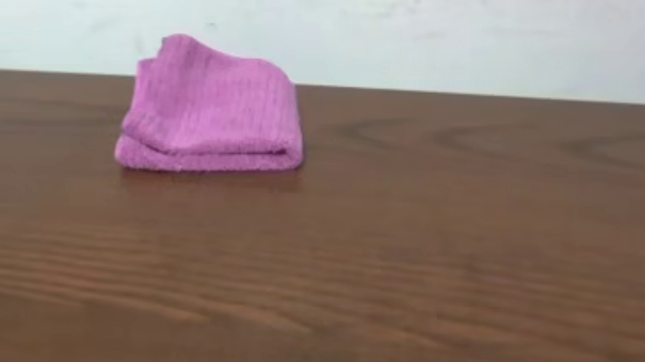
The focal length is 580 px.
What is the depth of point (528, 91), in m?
0.62
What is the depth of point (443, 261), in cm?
37.7
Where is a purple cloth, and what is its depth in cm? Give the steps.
Position in the image: (214, 112)
Edge pixels: (132, 101), (295, 107)
Apparent size = √((295 − 132)² + (107 − 101)²) = 163 px
True size ≈ 13.6 cm
Depth = focal length × true size ÷ apparent size = 580 × 13.6 ÷ 163 = 48.4 cm
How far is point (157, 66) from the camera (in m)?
0.49
